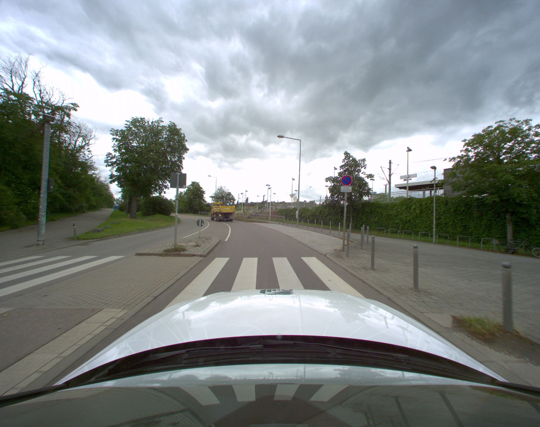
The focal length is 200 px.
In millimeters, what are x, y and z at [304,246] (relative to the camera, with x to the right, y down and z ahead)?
(1400, 1547, 9209)

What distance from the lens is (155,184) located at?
1011 inches

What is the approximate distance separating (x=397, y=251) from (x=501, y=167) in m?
10.1

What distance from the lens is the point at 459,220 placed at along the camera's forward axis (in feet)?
56.7

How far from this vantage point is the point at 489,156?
13156mm

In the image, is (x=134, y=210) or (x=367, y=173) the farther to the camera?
(x=134, y=210)

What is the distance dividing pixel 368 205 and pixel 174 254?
22.7 metres

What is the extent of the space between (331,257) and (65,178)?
1654 inches

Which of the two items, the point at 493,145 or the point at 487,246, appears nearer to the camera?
the point at 493,145

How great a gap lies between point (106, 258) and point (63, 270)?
1.40 meters

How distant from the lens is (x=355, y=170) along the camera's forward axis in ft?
74.6

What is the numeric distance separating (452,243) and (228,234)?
17.2m

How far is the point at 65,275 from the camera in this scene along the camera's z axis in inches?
199

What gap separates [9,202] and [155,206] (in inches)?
873

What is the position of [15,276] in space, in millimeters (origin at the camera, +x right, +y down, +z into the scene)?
(-6467, 1576, 5067)

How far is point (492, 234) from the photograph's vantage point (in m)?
15.7

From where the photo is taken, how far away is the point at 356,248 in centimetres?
876

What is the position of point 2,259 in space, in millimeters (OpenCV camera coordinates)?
(-9223, 1589, 6875)

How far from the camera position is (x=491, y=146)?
43.6ft

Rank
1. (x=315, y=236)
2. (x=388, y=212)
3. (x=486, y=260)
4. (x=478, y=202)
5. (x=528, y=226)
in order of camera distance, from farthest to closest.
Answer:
(x=388, y=212) > (x=478, y=202) > (x=528, y=226) > (x=315, y=236) > (x=486, y=260)

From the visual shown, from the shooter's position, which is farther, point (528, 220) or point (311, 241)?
point (528, 220)

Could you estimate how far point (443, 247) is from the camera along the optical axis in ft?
39.5

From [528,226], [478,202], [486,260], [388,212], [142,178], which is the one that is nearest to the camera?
[486,260]
